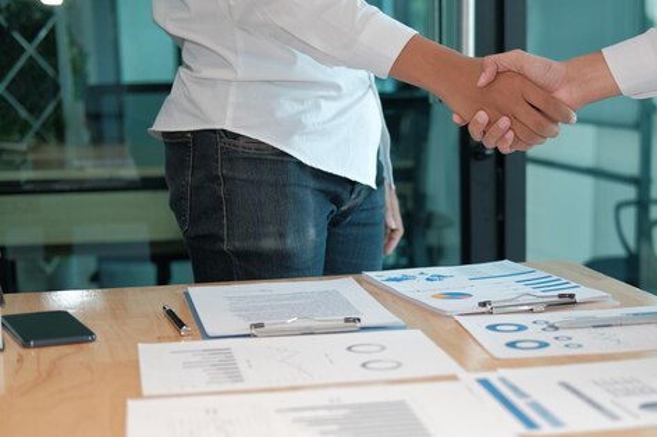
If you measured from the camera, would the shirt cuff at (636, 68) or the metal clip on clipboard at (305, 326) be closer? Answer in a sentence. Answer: Of the metal clip on clipboard at (305, 326) and the shirt cuff at (636, 68), the one nearer the lens is the metal clip on clipboard.
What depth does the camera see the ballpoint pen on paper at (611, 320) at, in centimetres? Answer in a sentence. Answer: The depth of the ballpoint pen on paper at (611, 320) is 199.2 cm.
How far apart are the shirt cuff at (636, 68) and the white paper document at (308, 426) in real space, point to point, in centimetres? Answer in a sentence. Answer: distance from the shirt cuff at (636, 68) to the white paper document at (308, 426) is roughly 102.4 cm
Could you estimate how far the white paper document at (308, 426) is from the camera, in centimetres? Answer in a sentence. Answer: In this image, the depth of the white paper document at (308, 426) is roughly 166.9 cm.
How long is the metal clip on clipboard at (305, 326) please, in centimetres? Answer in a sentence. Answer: The maximum extent of the metal clip on clipboard at (305, 326) is roughly 11.7 cm.
